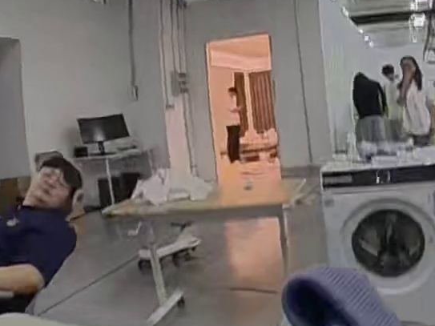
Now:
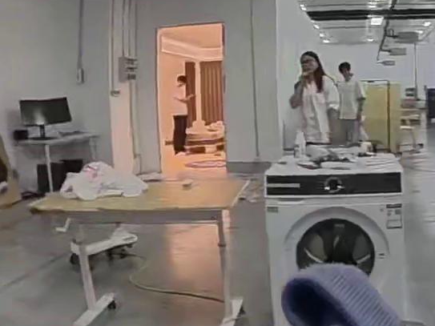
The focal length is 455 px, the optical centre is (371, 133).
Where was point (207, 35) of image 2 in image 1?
[254, 46]
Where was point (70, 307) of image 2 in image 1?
[144, 304]
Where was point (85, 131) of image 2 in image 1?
[142, 145]
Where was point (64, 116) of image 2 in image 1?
[121, 132]
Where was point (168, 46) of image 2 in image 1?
[218, 58]
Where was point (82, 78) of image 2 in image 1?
[136, 94]
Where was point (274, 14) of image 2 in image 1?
[318, 21]
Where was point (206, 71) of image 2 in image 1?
[255, 81]
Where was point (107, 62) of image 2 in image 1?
[160, 77]
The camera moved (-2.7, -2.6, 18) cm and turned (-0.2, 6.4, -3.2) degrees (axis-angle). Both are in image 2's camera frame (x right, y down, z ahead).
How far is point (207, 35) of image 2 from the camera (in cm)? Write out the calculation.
Match in image 1: (254, 46)
Lens distortion: too large to triangulate
Estimated depth ≈ 699.2 cm
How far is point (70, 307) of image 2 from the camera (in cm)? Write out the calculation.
Match in image 1: (144, 304)
Lens distortion: too large to triangulate
Estimated depth ≈ 219.0 cm
